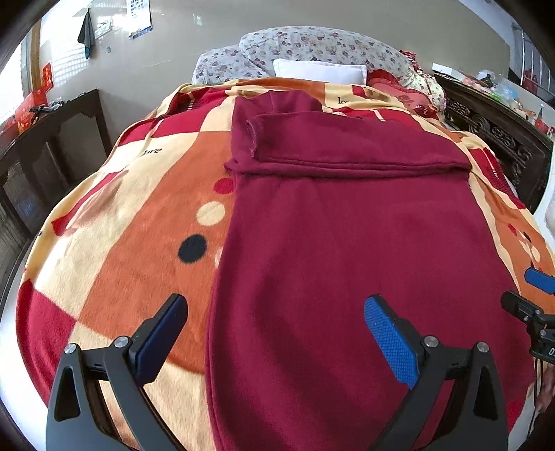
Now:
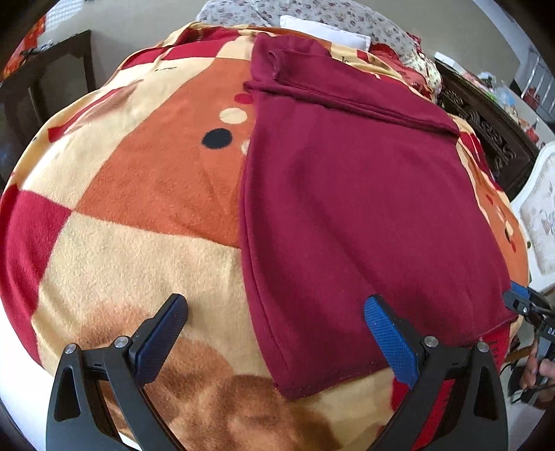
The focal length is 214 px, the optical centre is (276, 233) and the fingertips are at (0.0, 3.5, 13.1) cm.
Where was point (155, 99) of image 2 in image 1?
[138, 197]
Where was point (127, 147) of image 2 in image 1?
[113, 260]
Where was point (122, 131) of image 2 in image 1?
[109, 240]
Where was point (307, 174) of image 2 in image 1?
[280, 286]
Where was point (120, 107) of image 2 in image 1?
[108, 208]
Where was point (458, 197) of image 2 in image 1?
[471, 253]
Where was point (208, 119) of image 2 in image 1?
[185, 222]
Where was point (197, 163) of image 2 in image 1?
[172, 282]
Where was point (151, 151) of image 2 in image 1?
[133, 266]
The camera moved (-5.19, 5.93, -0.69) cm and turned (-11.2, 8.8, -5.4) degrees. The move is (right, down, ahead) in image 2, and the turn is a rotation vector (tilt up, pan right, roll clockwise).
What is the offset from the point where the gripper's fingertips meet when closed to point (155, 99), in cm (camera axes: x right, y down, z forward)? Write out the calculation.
In image 1: (138, 197)
Lens distortion: too large to triangulate
Depth by eye ≈ 18.9 cm
Right of the camera ≈ -14.6 cm
Down from the camera ≈ -16.2 cm
Offset = (right, down, depth) − fingertips = (-14.6, -16.2, 18.9) − (0.0, 3.5, 13.1) = (-14.6, -19.7, 5.8) cm
Between the fingers? no
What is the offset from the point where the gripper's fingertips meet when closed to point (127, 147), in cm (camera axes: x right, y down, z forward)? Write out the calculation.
In image 1: (113, 260)
Lens distortion: too large to triangulate
Depth by eye ≈ 14.9 cm
Right of the camera ≈ -13.7 cm
Down from the camera ≈ -7.9 cm
Offset = (right, down, depth) − fingertips = (-13.7, -7.9, 14.9) − (0.0, 3.5, 13.1) = (-13.7, -11.4, 1.8) cm
Between the fingers? no
